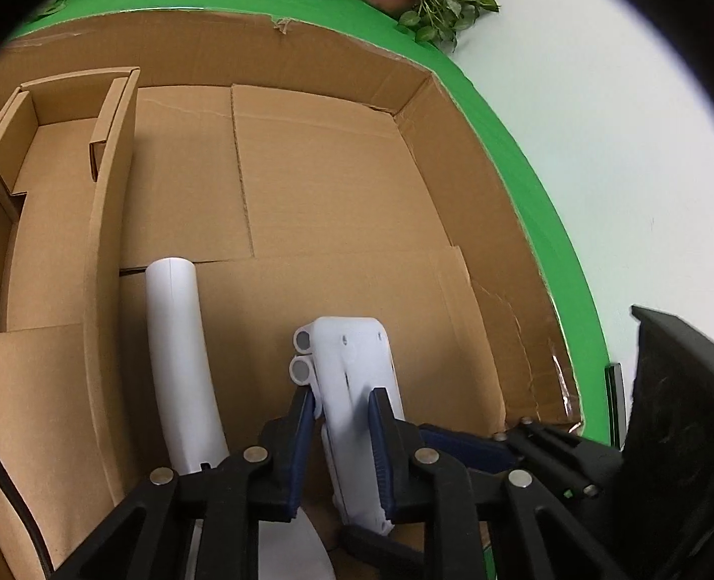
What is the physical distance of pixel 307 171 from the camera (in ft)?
0.683

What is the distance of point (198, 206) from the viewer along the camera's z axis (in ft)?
0.520

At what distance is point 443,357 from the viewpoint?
0.685 feet

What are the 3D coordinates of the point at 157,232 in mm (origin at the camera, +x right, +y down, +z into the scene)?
(-108, -34, 141)

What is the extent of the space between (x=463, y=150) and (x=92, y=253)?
10.59 inches

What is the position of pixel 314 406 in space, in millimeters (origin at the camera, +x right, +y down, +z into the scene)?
(-18, 49, 122)

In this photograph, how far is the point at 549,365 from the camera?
0.196 metres

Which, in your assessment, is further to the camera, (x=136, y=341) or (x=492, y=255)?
(x=492, y=255)

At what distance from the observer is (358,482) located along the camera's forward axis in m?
0.118

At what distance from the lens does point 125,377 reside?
10.9 centimetres

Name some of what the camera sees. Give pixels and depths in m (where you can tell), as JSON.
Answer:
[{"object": "white wall", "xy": [615, 90]}, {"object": "green-covered table", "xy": [555, 227], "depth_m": 0.499}, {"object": "cardboard divider", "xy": [106, 246], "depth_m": 0.085}, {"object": "white handheld vacuum", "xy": [182, 347], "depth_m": 0.101}]

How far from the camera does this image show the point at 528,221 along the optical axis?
1.369 ft

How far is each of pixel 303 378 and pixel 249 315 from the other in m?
0.047

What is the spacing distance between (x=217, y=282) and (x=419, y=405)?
0.142m

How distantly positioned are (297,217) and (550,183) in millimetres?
628

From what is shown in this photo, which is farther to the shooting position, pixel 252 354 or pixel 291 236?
pixel 291 236

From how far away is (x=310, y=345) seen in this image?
0.426 feet

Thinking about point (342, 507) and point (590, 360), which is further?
point (590, 360)
